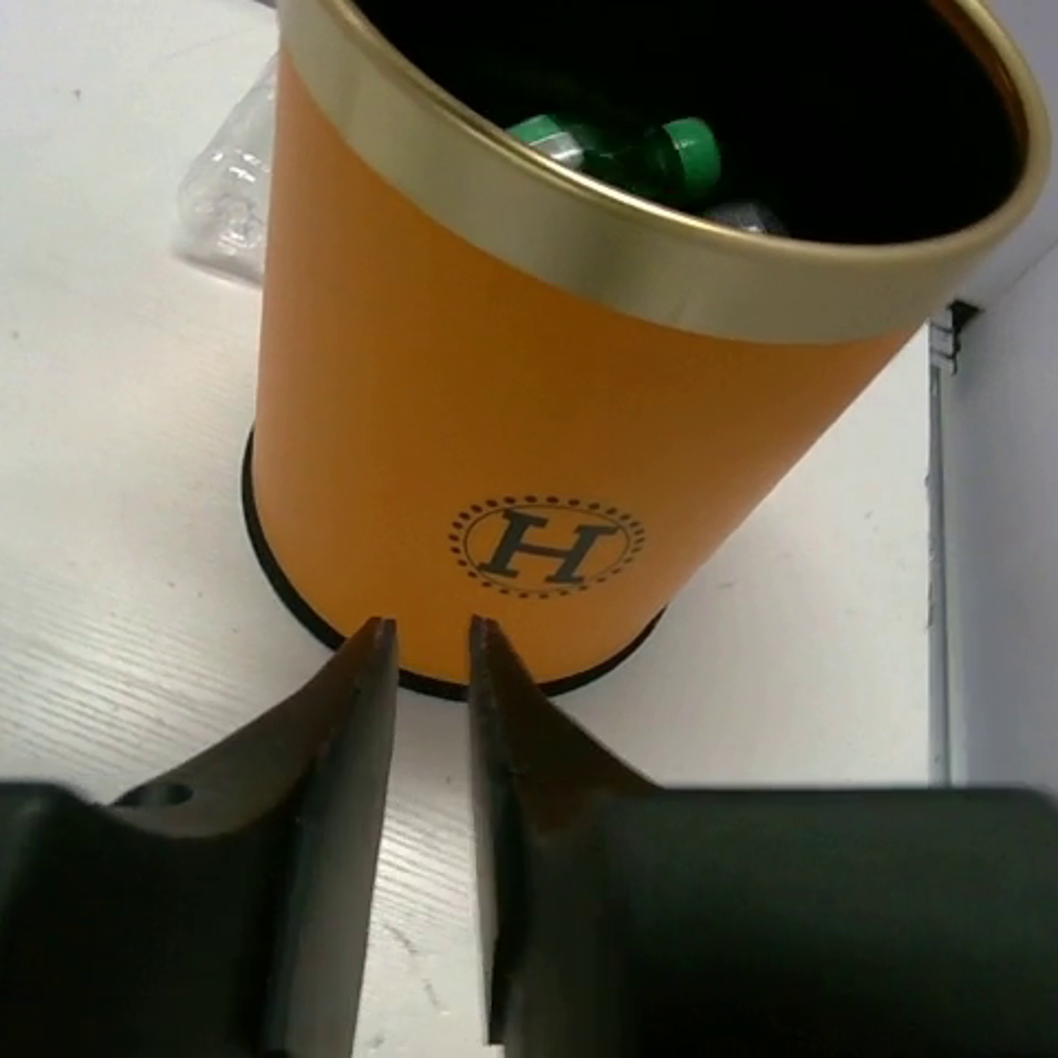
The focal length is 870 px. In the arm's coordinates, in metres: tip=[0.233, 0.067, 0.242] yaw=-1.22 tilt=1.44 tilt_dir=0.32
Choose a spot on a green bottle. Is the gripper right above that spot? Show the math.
Green bottle: pixel (666, 164)
Spot straight below the gripper: (322, 881)
Gap right in the picture ≈ 0.089 m
Gap up in the picture ≈ 0.216 m
Picture right, in the arm's axes = (cos(yaw), sin(yaw)) = (cos(-1.22), sin(-1.22)) = (0.344, -0.939)
Picture up, in the arm's axes = (-sin(yaw), cos(yaw)) = (0.939, 0.344)
Move = gap right · picture right + gap up · picture up = 0.089 · (0.344, -0.939) + 0.216 · (0.939, 0.344) = (0.233, -0.009) m
Target = tip + move = (0.233, 0.067) + (0.233, -0.009) = (0.466, 0.058) m
Distance to move = √(0.233² + (-0.009)²) = 0.233 m
Lined up (within 0.02 m)? 0.233 ≥ 0.02, so no
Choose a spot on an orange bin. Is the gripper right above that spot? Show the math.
Orange bin: pixel (538, 380)
Spot straight below the gripper: (322, 881)
Gap right in the picture ≈ 0.031 m
Gap up in the picture ≈ 0.088 m
Picture right, in the arm's axes = (cos(yaw), sin(yaw)) = (cos(-1.22), sin(-1.22)) = (0.344, -0.939)
Picture up, in the arm's axes = (-sin(yaw), cos(yaw)) = (0.939, 0.344)
Move = gap right · picture right + gap up · picture up = 0.031 · (0.344, -0.939) + 0.088 · (0.939, 0.344) = (0.093, 0.001) m
Target = tip + move = (0.233, 0.067) + (0.093, 0.001) = (0.326, 0.068) m
Distance to move = √(0.093² + 0.001²) = 0.093 m
Lined up (within 0.02 m)? 0.093 ≥ 0.02, so no
